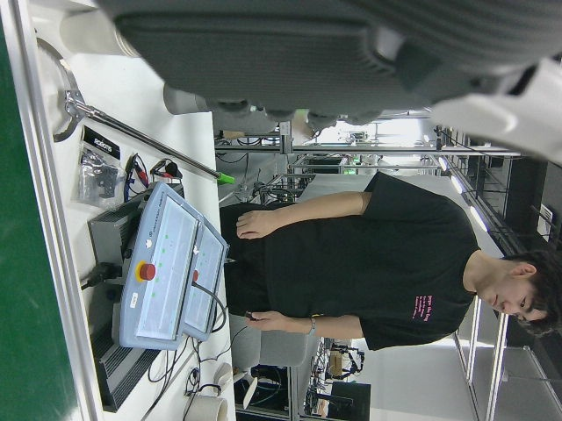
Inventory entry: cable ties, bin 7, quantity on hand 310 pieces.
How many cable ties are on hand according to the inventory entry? There are 310 pieces of cable ties on hand.
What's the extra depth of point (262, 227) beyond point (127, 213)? approx. 413mm
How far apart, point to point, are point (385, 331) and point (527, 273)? approx. 427mm
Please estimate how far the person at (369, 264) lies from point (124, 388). approx. 713mm
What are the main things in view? A person, two control panels with screens, cables, a small plastic bag, a metal rod with a green tip, metal frames
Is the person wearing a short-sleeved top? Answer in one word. Yes
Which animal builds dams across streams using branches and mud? The beaver
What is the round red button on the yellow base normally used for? Stopping a machine in an emergency
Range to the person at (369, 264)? approx. 1176mm
